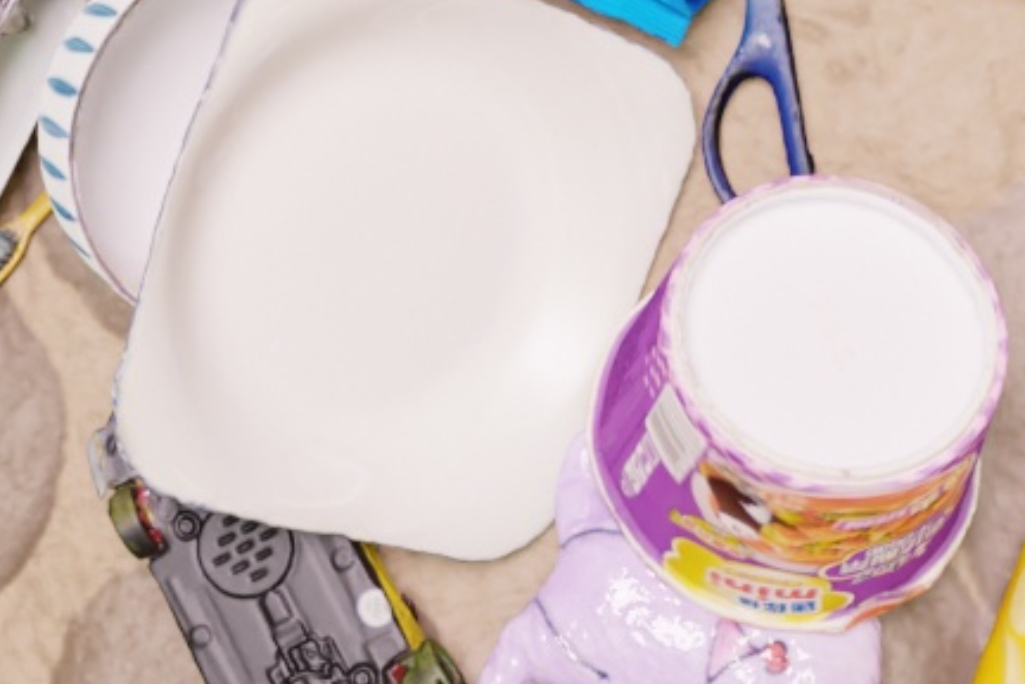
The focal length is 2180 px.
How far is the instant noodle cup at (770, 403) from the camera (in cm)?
58.2
